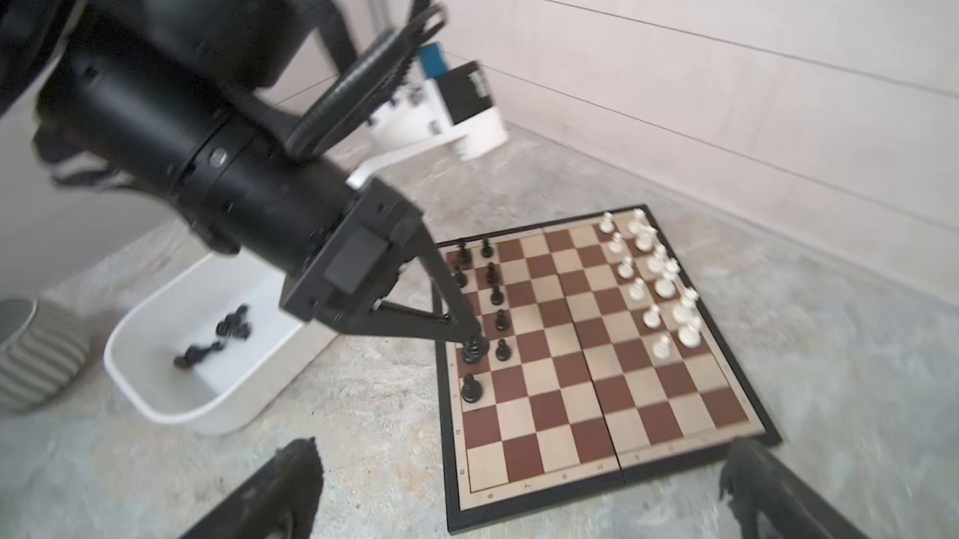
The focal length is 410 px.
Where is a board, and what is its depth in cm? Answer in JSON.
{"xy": [585, 419], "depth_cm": 37.5}
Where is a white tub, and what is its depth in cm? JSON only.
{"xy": [191, 296], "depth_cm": 45.0}
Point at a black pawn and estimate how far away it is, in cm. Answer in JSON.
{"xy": [474, 388], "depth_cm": 38.9}
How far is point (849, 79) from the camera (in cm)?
42.2
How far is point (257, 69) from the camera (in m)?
0.17
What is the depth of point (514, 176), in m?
0.63
